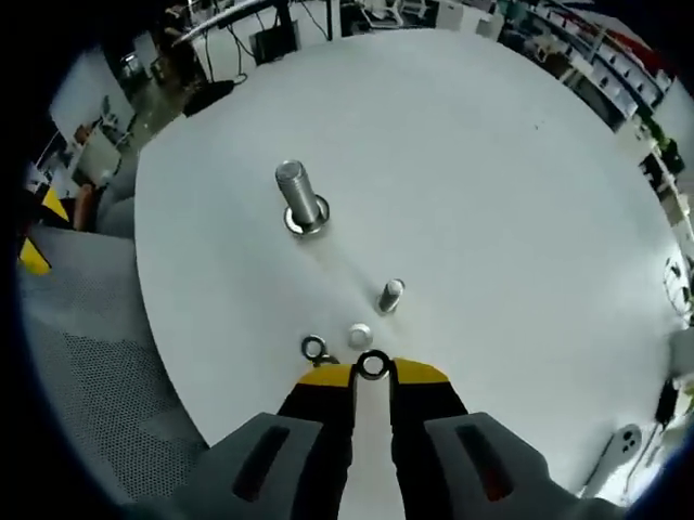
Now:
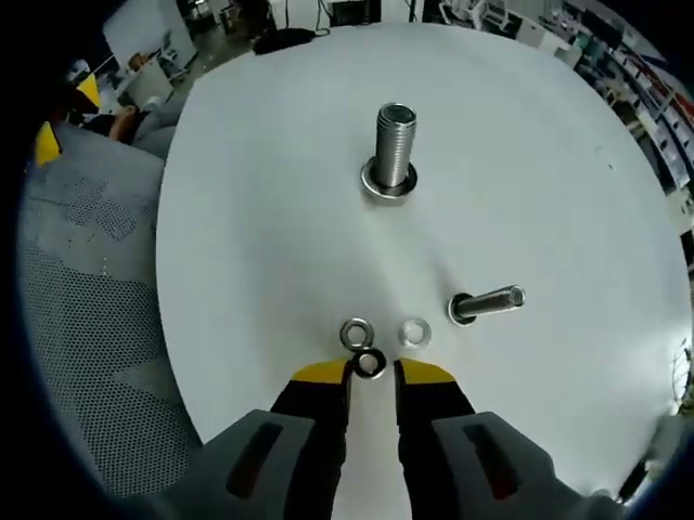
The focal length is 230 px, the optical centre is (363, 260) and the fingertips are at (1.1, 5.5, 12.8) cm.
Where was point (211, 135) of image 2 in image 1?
[166, 210]
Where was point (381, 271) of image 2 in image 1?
[319, 292]
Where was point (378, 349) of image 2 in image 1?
[332, 356]
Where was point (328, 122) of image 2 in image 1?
[256, 176]
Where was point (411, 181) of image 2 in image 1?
[324, 213]
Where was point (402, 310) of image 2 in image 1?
[344, 318]
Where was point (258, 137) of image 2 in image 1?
[204, 203]
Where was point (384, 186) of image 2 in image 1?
[305, 224]
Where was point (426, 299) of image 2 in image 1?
[360, 304]
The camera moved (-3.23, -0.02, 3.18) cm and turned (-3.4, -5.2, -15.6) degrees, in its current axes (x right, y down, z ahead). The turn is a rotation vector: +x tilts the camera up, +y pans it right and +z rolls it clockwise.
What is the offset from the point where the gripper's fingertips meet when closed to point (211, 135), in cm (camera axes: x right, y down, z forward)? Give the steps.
In image 1: (166, 210)
Lens distortion: large, but it has little effect on this depth
With the camera's turn undone = (166, 210) rotated by (3.4, 5.2, 15.6) degrees = (217, 153)
Disparity in y = 153 - 135 = 18 px
Pixels from centre = 153 - 260 = -107 px
Depth = (focal length × move down - pixels from centre × move ahead) / disparity = (230 × (-0.02) - (-107) × 3.18) / 18 = (-4.6 - (-340.26)) / 18 = 335.66 / 18 = 18.6 cm
Right of the camera ≈ -16.8 cm
Down from the camera ≈ -13.9 cm
From the fingertips = (right, down, depth) - fingertips = (-16.8, -13.9, 18.6) - (1.1, 5.5, 12.8) = (-17.9, -19.4, 5.8) cm
Is that point where the fingertips would close? no
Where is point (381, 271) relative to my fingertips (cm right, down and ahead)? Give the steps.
In image 1: (319, 292)
Lens distortion: small
With the camera's turn undone = (319, 292) rotated by (3.4, 5.2, 15.6) degrees = (335, 268)
Disparity in x = 335 - 381 = -46 px
Pixels from centre = 335 - 363 = -28 px
Depth = (focal length × move right - pixels from centre × move ahead) / disparity = (230 × (-3.23) - (-28) × 3.18) / (-46) = (-742.9 - (-89.04)) / (-46) = -653.86 / (-46) = 14.2 cm
Right of the camera = (x - centre x) × depth / focal length = (381 - 363) × 14.2 / 230 = 1.1 cm
Down from the camera = (y - centre y) × depth / focal length = (271 - 260) × 14.2 / 230 = 0.7 cm
From the fingertips = (right, down, depth) - fingertips = (1.1, 0.7, 14.2) - (1.1, 5.5, 12.8) = (0.0, -4.8, 1.4) cm
Is that point where the fingertips would close? no
